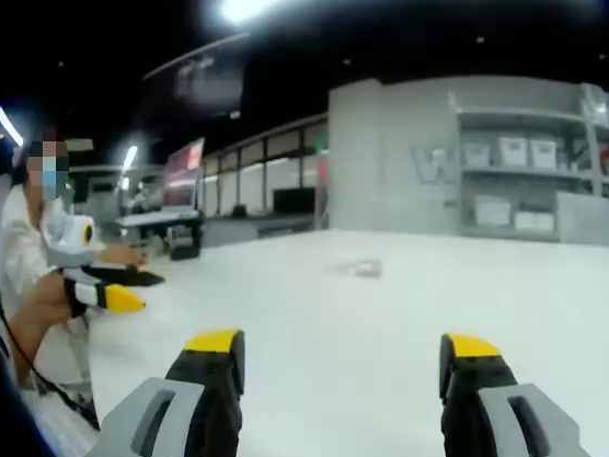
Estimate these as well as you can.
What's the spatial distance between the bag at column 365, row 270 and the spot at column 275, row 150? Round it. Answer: 451 cm
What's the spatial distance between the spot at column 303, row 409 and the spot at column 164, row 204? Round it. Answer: 97 cm
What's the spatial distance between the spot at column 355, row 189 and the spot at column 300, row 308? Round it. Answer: 349 cm
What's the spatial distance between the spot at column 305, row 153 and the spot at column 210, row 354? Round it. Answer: 441 cm
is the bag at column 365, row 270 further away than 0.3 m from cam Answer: yes
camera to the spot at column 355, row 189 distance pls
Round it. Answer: 364 cm
